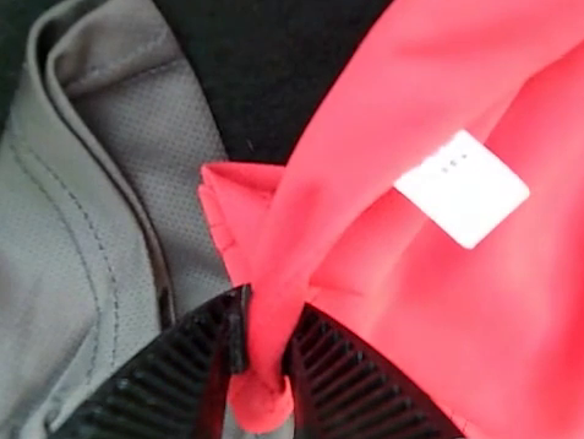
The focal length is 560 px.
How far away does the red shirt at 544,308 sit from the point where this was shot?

15.4cm

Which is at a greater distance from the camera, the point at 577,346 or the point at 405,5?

the point at 577,346

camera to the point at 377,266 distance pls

14.1cm

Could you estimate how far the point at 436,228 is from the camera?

14.4cm

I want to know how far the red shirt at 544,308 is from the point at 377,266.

5.2cm

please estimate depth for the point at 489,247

14.5cm

